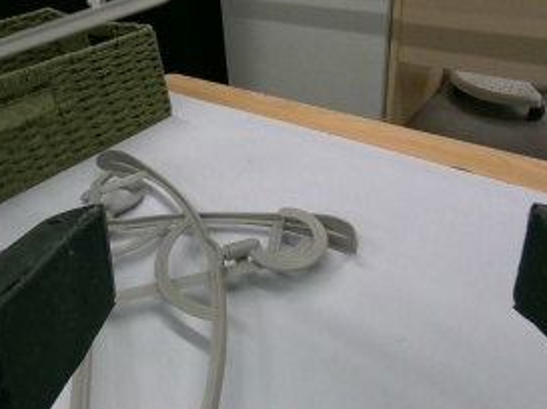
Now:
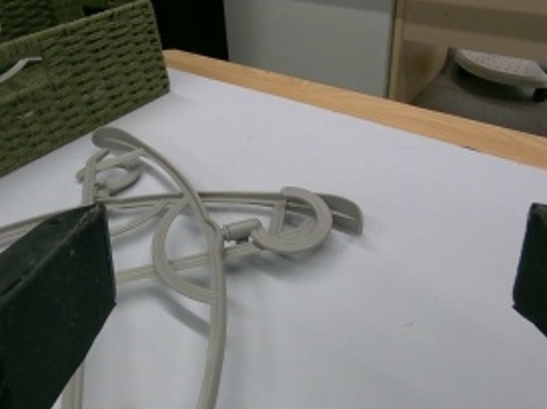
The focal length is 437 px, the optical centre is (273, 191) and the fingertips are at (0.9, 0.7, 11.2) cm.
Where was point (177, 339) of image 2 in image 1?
[179, 355]
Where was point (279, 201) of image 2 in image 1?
[277, 221]
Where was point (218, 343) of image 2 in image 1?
[219, 358]
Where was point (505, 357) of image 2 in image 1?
[498, 366]
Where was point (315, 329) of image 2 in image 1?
[312, 344]
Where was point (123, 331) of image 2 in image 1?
[126, 348]
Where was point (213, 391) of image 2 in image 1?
[214, 405]
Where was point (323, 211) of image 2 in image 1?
[319, 231]
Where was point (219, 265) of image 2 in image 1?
[220, 283]
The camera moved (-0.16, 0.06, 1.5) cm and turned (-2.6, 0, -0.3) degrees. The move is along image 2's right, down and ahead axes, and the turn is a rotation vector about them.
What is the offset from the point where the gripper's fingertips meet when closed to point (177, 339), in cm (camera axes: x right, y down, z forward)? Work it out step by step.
Same point in image 1: (179, 355)
Lens distortion: small
Without the rotation = (179, 355) rotated by (2.6, 0, 0.3) degrees = (180, 332)
Disparity in y = 332 − 339 = -7 px, too small to triangulate
Estimated depth ≈ 27.9 cm
Right of the camera = (x − centre x) × depth ÷ focal length = (177 − 273) × 27.9 ÷ 437 = -6.1 cm
Down from the camera = (y − centre y) × depth ÷ focal length = (339 − 191) × 27.9 ÷ 437 = 9.4 cm
Offset = (right, down, depth) − fingertips = (-6.1, 9.4, 27.9) − (0.9, 0.7, 11.2) = (-7.0, 8.7, 16.7) cm
If I closed now, would that point be between the fingertips? no
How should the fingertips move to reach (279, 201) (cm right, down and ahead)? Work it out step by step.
Same point in image 1: (277, 221)
Lens distortion: small
Without the rotation = (277, 221) rotated by (2.6, 0, 0.3) degrees = (277, 201)
Disparity in x = 277 − 279 = -2 px, too small to triangulate
Estimated depth ≈ 35.9 cm
Right of the camera = (x − centre x) × depth ÷ focal length = (279 − 273) × 35.9 ÷ 437 = 0.5 cm
Down from the camera = (y − centre y) × depth ÷ focal length = (201 − 191) × 35.9 ÷ 437 = 0.8 cm
Offset = (right, down, depth) − fingertips = (0.5, 0.8, 35.9) − (0.9, 0.7, 11.2) = (-0.4, 0.1, 24.7) cm
If I closed now, would that point be between the fingertips? no
